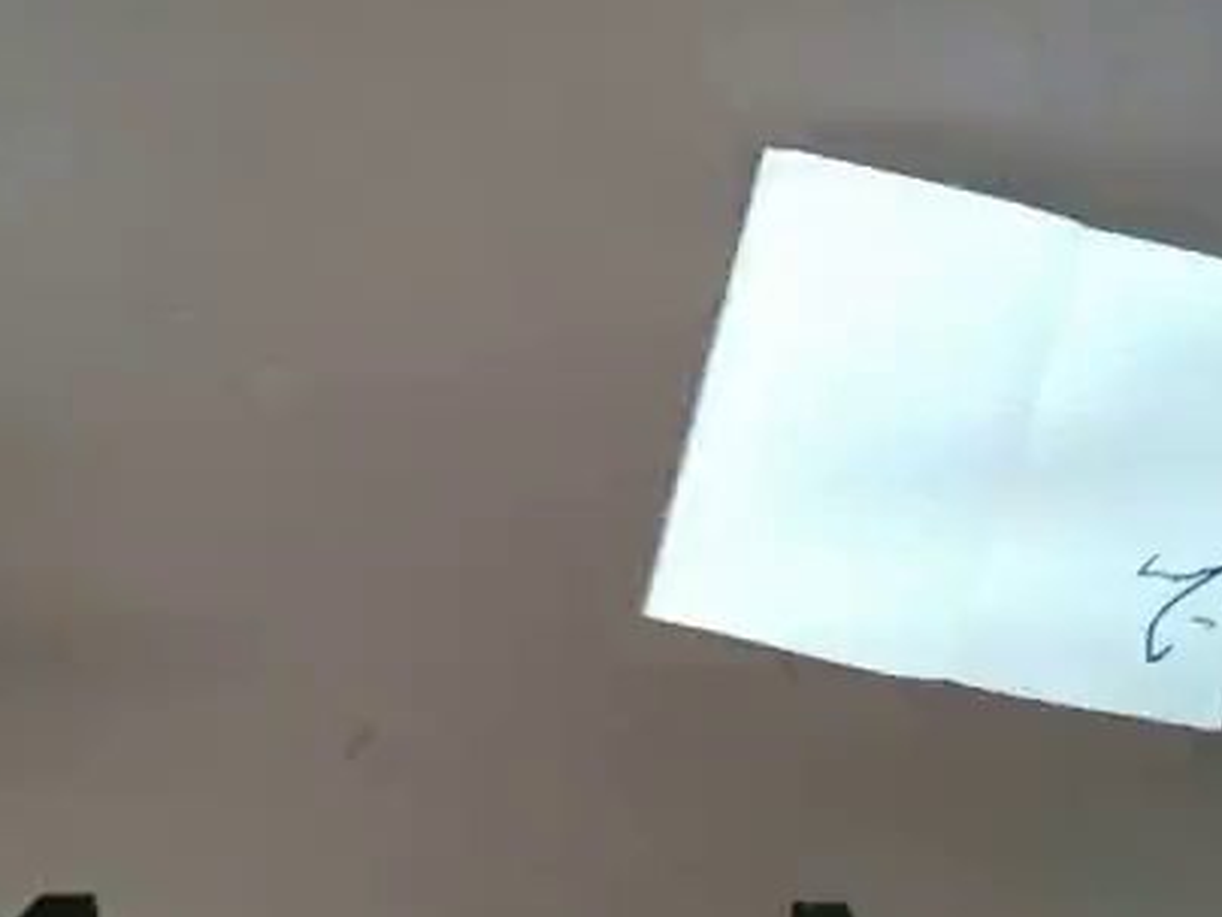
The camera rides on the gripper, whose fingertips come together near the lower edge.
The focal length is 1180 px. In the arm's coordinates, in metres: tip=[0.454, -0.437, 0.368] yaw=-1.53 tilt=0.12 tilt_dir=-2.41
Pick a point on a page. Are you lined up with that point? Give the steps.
Page: at (893, 304)
Going straight down, the gripper lands at: (446, 468)
Offset right in the image ≈ 0.193 m
Offset up in the image ≈ 0.071 m
Image right, in the arm's axes = (cos(yaw), sin(yaw)) = (cos(-1.53), sin(-1.53)) = (0.041, -0.999)
Image up, in the arm's axes = (-sin(yaw), cos(yaw)) = (0.999, 0.041)
Move = offset right × image right + offset up × image up = 0.193 × (0.041, -0.999) + 0.071 × (0.999, 0.041) = (0.079, -0.190) m
New position = tip + move = (0.454, -0.437) + (0.079, -0.190) = (0.533, -0.627) m
Length of the move = √(0.079² + (-0.190)²) = 0.206 m
Lined up (within 0.02 m)? 0.206 ≥ 0.02, so no
